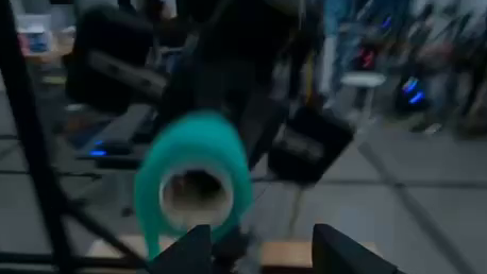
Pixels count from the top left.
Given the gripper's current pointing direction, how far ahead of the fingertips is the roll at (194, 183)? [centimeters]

Still 4.2 cm.

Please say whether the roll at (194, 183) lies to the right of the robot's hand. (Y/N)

N

